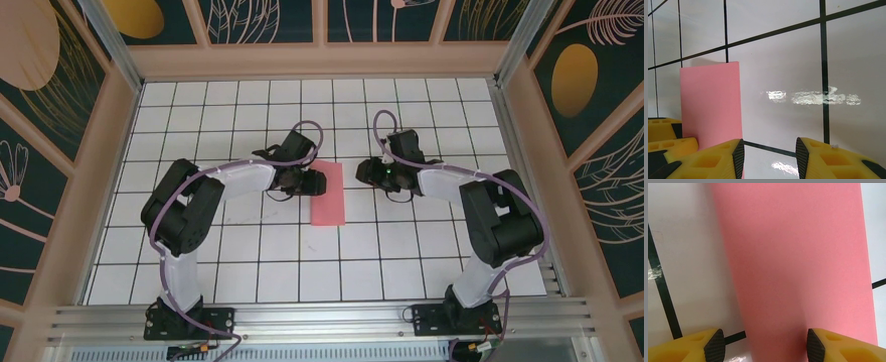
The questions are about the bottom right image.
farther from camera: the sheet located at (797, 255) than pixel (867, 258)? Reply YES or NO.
NO
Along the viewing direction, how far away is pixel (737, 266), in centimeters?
8.3 cm from the camera.
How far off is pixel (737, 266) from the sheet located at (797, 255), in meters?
roughly 0.029 m
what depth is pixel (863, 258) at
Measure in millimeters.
116 mm.
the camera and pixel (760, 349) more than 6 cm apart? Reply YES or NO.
YES
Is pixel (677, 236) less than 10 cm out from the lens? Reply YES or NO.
YES
